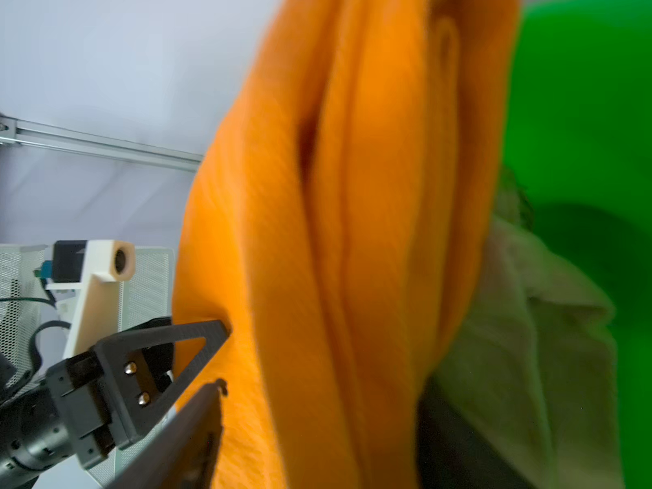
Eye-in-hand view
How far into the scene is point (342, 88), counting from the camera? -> Approximately 0.063 m.
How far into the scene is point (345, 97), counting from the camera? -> Approximately 0.064 m.
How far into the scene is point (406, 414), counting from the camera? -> Approximately 0.068 m.
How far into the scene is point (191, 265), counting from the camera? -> Approximately 0.202 m.
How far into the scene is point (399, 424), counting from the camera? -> Approximately 0.067 m.
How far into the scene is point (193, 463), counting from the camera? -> Approximately 0.069 m.
